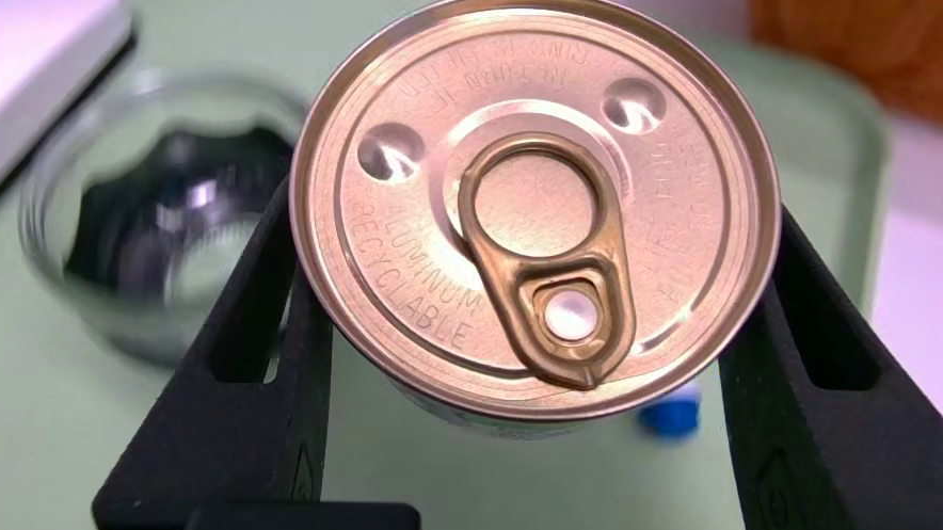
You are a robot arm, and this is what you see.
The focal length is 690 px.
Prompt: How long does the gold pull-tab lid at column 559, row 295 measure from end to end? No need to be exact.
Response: 3 cm

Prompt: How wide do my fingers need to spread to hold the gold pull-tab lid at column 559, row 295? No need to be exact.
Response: 2 cm

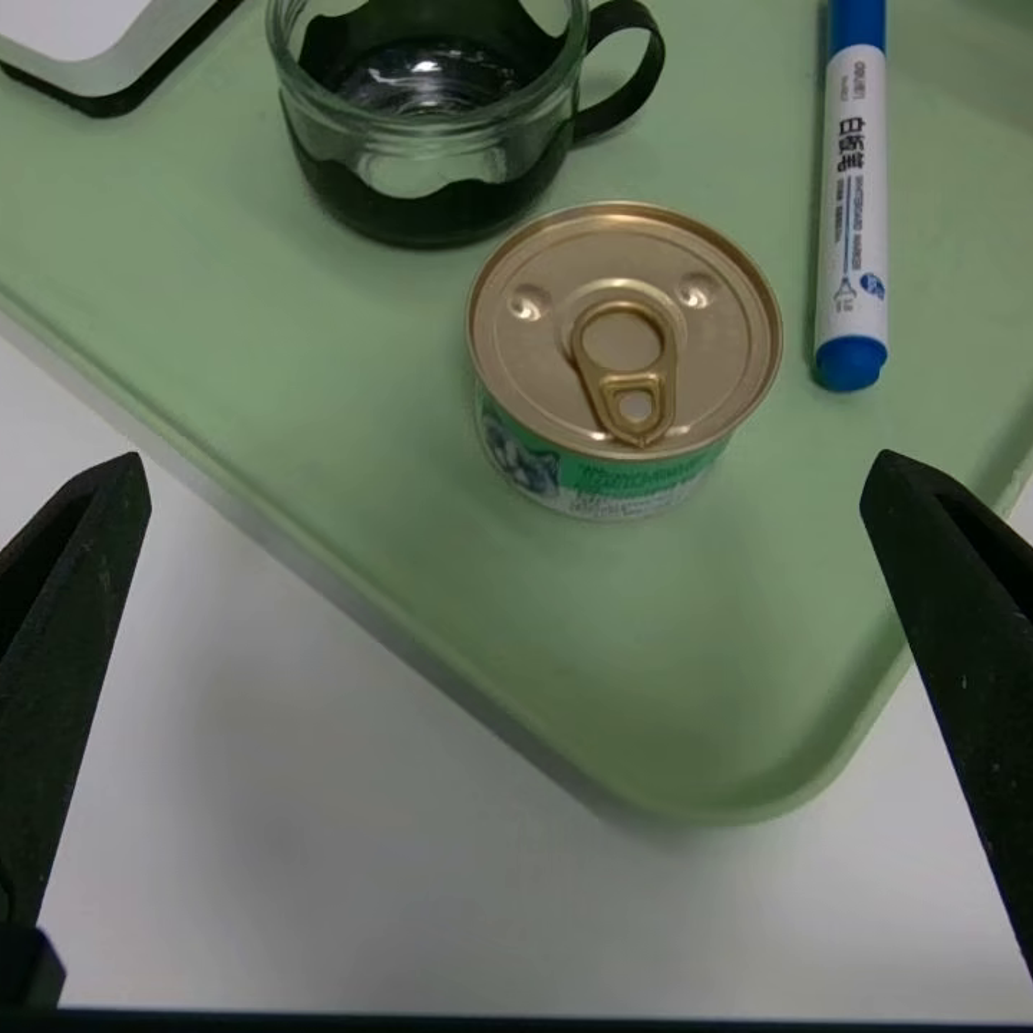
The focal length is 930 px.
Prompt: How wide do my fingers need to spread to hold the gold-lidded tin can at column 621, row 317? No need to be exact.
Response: 7 cm

